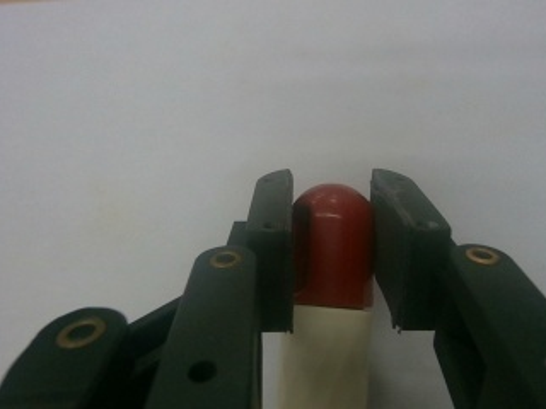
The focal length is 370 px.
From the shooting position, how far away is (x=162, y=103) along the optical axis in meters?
0.18

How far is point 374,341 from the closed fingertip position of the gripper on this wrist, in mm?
41

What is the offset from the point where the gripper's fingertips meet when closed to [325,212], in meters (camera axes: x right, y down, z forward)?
(-0.005, -0.004, -0.017)

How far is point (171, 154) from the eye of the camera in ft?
0.56

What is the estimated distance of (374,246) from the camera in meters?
0.10

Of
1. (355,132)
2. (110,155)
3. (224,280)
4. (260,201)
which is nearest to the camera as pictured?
(224,280)

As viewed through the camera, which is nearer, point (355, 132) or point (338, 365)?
point (338, 365)

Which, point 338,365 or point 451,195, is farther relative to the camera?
point 451,195

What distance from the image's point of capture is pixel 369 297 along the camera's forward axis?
3.77 inches

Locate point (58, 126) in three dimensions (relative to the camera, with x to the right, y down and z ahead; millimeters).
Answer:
(-107, -39, 196)

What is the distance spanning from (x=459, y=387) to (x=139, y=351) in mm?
58

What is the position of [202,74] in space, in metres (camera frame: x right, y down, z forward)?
(-0.034, -0.063, 0.183)

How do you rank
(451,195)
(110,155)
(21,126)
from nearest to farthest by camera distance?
(451,195), (110,155), (21,126)

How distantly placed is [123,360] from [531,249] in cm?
12.1

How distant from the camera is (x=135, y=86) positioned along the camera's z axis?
192 mm

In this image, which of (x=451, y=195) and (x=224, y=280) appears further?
(x=451, y=195)

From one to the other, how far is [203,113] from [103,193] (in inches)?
2.25

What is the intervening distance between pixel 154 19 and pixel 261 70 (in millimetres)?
79

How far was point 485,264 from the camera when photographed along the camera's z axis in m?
0.07

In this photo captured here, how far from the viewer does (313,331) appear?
9.4cm

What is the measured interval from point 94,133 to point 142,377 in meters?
0.15

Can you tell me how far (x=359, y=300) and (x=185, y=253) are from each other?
79mm

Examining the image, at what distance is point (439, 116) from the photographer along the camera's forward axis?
0.14 metres

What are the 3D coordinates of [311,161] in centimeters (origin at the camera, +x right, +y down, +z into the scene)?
(1.6, -1.7, 14.9)

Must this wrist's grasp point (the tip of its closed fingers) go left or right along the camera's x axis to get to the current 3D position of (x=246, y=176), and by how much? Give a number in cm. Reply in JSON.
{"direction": "left", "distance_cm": 2.9}

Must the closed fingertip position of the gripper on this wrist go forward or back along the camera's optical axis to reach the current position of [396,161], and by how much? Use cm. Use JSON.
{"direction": "forward", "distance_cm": 2.7}

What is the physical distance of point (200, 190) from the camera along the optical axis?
158mm
